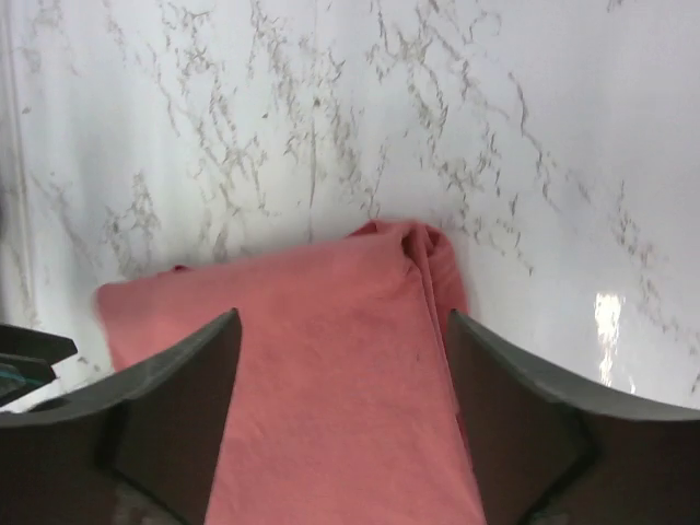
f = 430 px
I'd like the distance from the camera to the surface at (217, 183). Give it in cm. 29 centimeters
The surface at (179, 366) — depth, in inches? 4 inches
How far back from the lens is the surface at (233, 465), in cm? 28 centimeters
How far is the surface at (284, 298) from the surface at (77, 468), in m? 0.18 meters
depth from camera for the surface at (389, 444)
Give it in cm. 23 centimeters
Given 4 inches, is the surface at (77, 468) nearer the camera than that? Yes
